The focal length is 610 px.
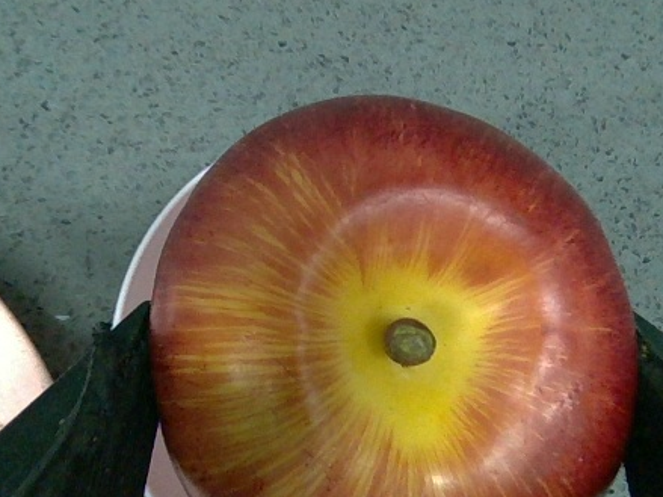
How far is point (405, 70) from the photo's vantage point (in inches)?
9.12

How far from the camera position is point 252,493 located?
0.246 ft

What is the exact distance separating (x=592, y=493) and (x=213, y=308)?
0.054 m

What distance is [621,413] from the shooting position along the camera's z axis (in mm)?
81

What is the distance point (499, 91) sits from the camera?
0.235 metres

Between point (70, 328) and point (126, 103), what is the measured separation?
8.1 centimetres

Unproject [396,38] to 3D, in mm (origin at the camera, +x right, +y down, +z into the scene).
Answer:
(26, -84, 236)

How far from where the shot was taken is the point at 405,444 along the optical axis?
76 millimetres

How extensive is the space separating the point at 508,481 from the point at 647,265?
0.567ft

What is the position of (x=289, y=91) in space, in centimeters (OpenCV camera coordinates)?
(-1.6, -5.8, 22.1)

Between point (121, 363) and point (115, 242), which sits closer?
point (121, 363)

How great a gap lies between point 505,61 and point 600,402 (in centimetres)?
19.1

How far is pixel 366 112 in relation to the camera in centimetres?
8.5

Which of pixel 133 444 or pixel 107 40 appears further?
pixel 107 40

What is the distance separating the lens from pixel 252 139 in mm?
88

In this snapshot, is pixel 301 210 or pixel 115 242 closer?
pixel 301 210

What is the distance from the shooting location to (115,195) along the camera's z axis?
0.645 feet

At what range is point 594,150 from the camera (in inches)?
9.14

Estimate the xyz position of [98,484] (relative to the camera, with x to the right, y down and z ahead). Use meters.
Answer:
(-0.029, 0.029, 0.075)

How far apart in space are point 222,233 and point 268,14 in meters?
0.176

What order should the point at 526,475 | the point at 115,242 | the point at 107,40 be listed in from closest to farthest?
1. the point at 526,475
2. the point at 115,242
3. the point at 107,40

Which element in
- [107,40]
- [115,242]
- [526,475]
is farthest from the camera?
[107,40]
